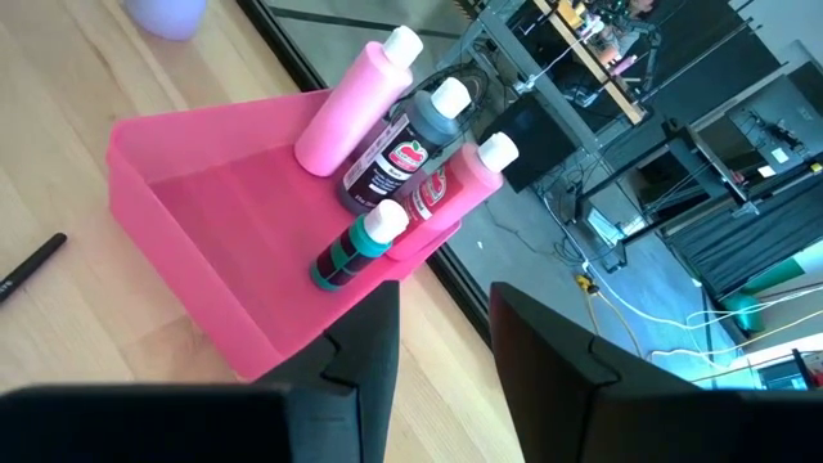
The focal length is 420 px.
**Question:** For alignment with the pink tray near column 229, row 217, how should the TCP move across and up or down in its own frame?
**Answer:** You'd move 15.7 centimeters left and 5.5 centimeters down.

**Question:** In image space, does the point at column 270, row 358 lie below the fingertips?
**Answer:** Yes.

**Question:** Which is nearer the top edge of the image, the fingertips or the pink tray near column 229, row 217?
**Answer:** The pink tray near column 229, row 217 is closer to the top edge than the fingertips.

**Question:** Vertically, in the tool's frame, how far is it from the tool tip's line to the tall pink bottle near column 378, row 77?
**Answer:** Approximately 5.1 centimeters up.

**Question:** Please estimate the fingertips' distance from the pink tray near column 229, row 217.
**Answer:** About 27.8 centimeters straight-line.

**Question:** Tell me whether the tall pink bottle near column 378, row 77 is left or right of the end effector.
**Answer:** Left, I think.

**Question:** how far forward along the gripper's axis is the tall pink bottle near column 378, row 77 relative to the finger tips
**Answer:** 27.2 centimeters from the fingertips.

